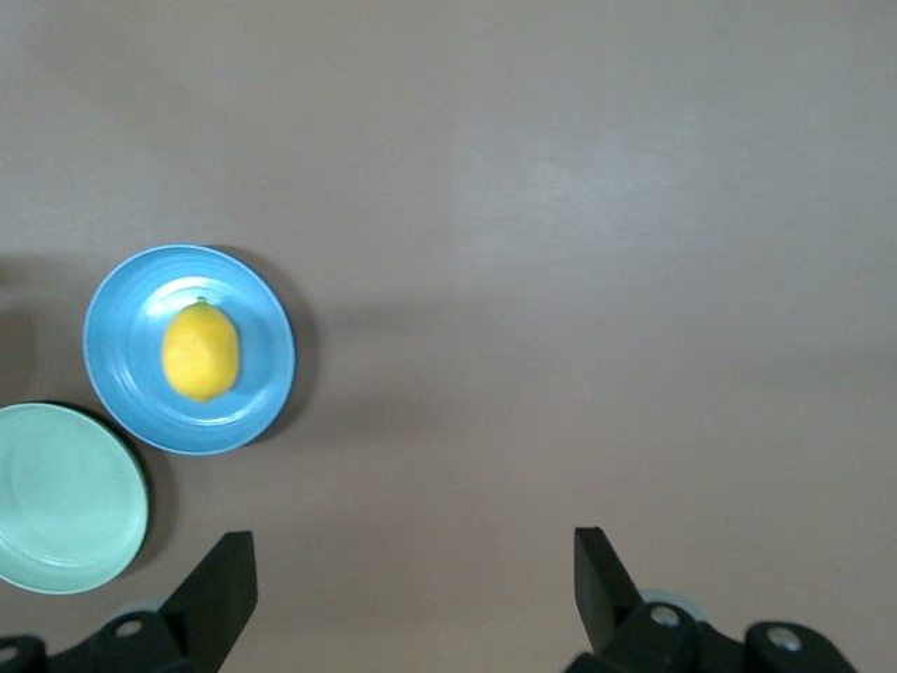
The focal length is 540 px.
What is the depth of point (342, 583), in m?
0.55
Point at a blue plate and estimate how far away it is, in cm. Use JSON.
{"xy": [126, 400], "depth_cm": 51.5}
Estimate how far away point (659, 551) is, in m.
0.53
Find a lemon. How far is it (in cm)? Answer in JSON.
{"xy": [201, 352], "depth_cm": 45.9}
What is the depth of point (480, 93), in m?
0.47
